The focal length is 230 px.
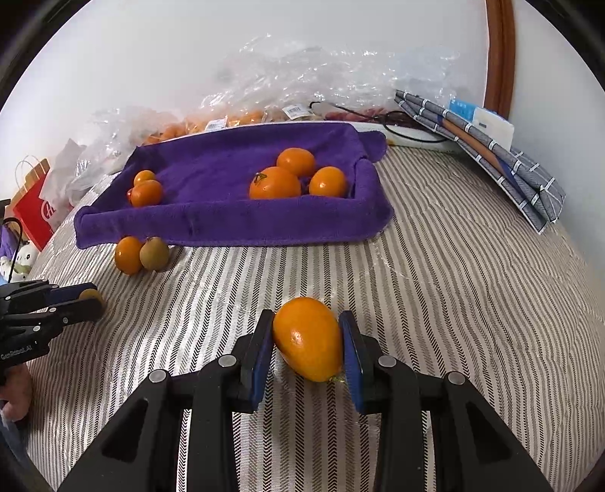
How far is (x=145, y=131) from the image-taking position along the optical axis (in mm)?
345

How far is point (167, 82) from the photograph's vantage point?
0.381 metres

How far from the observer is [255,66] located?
1.237 ft

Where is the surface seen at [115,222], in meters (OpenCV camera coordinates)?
(-0.193, -0.026, 0.183)

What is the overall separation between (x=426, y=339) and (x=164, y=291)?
0.608 feet

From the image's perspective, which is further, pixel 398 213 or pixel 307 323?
pixel 398 213

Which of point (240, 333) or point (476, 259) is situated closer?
point (240, 333)

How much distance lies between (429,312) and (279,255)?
11.3cm

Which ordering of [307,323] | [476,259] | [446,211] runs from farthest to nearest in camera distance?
1. [446,211]
2. [476,259]
3. [307,323]

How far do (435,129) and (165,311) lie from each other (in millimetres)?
393

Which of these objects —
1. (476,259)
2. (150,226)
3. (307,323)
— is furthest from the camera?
(150,226)

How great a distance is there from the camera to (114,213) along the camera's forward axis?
0.181 metres

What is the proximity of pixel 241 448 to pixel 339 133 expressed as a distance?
12.96 inches

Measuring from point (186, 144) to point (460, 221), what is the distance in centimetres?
39.6

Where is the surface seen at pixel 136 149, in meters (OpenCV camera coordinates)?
(-0.258, -0.154, 0.274)

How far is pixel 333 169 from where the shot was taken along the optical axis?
18.9 cm

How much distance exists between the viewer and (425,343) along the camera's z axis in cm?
11.6

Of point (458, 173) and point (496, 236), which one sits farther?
point (458, 173)

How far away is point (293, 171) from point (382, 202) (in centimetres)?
9.3

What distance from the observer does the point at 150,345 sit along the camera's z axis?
12.2 cm

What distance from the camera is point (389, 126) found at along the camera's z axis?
310 millimetres

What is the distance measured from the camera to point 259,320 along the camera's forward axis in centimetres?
10.2

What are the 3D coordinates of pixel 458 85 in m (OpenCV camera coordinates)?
(0.359, -0.382, 0.357)
